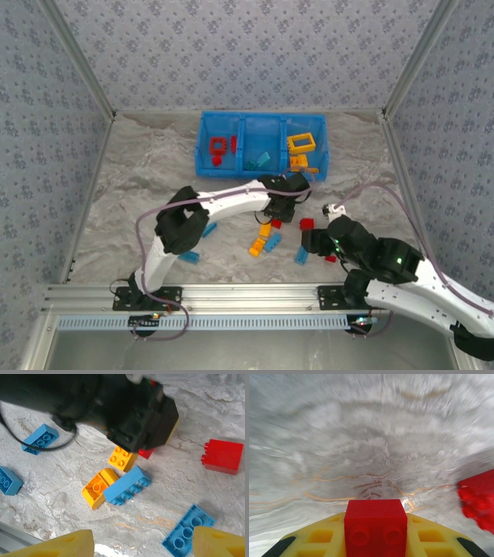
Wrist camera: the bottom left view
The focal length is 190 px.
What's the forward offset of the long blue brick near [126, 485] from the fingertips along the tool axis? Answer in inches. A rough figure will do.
6 in.
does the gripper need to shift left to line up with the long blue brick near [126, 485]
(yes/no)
Yes.
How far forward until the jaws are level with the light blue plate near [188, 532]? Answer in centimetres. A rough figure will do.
10 cm.
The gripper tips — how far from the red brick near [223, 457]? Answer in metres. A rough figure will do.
0.17 m.
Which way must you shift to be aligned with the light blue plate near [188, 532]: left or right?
Right.
